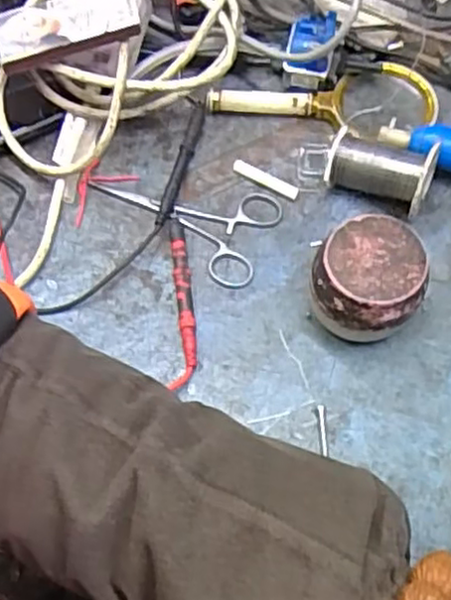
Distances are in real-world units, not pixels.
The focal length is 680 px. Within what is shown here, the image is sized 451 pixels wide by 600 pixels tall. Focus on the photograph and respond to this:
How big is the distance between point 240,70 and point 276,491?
0.345 metres

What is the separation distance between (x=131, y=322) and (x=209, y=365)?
0.056 metres

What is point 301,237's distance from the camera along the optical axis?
17.75 inches

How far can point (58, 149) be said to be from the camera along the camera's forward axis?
47.2cm

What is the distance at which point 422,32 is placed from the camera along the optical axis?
1.676ft

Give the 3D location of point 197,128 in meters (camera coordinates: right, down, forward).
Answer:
(-0.021, -0.115, 0.491)

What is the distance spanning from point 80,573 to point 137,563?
0.028m

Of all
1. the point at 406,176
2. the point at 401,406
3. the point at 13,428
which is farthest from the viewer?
the point at 406,176

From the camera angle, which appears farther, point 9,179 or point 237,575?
point 9,179

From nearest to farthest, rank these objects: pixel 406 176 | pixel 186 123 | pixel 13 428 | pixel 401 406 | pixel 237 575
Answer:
1. pixel 237 575
2. pixel 13 428
3. pixel 401 406
4. pixel 406 176
5. pixel 186 123

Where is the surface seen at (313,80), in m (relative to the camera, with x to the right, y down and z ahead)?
(0.058, -0.145, 0.493)

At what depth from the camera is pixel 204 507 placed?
0.259 metres

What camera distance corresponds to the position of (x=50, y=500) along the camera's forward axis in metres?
0.275

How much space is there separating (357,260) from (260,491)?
0.162 m

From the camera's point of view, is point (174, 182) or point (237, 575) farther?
point (174, 182)

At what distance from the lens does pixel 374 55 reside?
512 mm

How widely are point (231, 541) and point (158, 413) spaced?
2.63 inches

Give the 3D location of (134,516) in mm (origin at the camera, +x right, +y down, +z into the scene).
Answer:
(-36, 86, 259)

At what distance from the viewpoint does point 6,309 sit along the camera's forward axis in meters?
0.308

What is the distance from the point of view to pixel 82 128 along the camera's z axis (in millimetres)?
481

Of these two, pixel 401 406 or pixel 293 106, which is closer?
pixel 401 406

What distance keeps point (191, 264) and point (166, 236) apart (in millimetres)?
24

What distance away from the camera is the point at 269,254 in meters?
0.445
